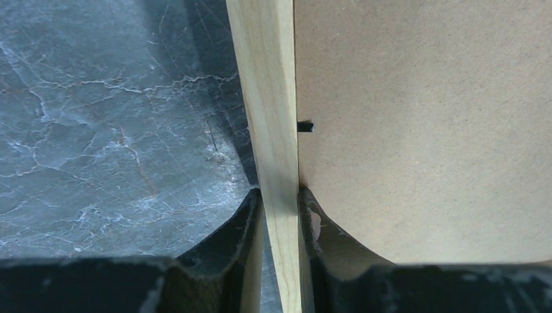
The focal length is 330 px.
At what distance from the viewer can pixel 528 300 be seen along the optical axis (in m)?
0.03

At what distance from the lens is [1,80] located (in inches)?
3.75

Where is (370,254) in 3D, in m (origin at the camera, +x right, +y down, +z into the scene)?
(0.022, 0.023, 0.076)

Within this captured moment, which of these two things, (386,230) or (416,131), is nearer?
(416,131)

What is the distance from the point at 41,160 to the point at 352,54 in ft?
0.38

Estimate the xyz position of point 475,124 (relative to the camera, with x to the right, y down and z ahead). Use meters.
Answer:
(0.084, -0.013, 0.136)

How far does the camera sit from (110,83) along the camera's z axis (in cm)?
10.1

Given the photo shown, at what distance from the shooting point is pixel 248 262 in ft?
0.25

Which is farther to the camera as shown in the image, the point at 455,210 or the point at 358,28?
the point at 455,210

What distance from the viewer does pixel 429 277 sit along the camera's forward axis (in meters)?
0.03

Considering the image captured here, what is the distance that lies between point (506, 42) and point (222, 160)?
0.11 meters

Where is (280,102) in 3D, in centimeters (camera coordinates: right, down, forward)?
(0.2, -1.8, 10.8)

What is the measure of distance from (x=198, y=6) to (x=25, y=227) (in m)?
0.13

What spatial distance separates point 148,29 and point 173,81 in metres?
0.02

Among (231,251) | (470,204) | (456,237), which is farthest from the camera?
(456,237)

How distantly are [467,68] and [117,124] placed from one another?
12.3 cm

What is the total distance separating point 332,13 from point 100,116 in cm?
8.0

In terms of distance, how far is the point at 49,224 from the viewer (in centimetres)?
15.0

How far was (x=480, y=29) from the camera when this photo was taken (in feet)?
0.34

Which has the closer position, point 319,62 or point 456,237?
point 319,62

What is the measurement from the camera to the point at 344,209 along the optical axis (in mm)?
170

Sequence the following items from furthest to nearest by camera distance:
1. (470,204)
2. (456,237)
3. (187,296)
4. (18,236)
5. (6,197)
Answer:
(456,237) > (470,204) > (18,236) > (6,197) > (187,296)

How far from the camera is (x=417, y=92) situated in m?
0.12
